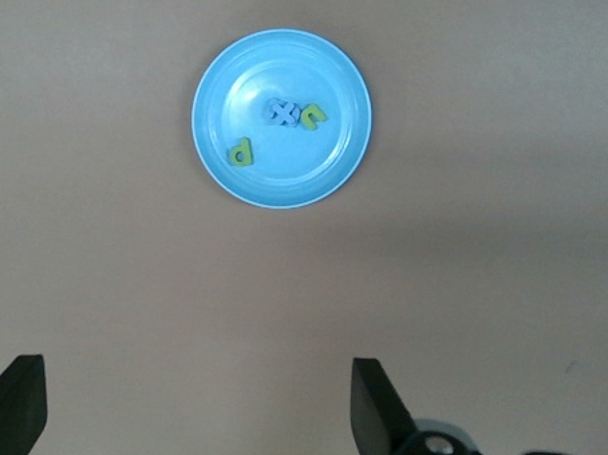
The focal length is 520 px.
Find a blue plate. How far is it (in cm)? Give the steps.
Pixel: (281, 118)
Edges: (192, 119), (371, 119)
Span in the image = 371 - 192 = 179 px
True span ≈ 20.0 cm
Depth = focal length * true span / span in the image = 520 * 20.0 / 179 = 58.1 cm
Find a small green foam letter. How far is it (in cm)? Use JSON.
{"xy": [240, 155], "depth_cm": 60.8}
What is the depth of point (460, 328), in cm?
62.6
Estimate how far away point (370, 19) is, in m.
0.575
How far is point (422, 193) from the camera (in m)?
0.603
